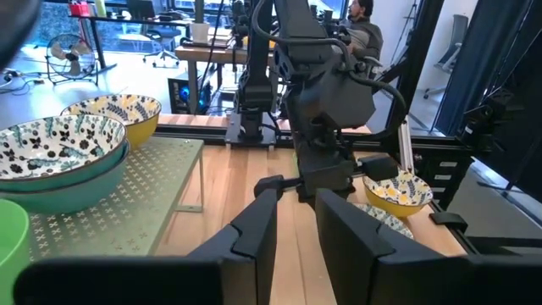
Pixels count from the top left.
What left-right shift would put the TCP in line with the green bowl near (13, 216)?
left by 21.3 centimetres
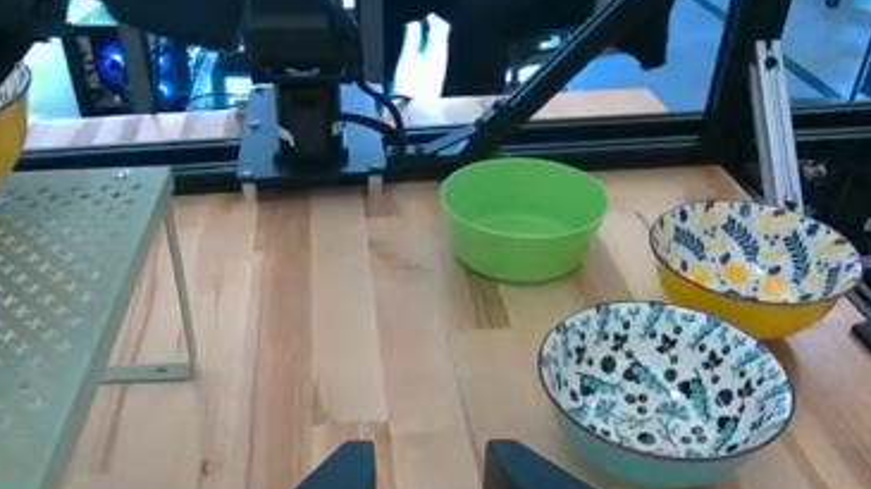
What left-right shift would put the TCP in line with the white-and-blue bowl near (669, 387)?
right by 16.0 centimetres
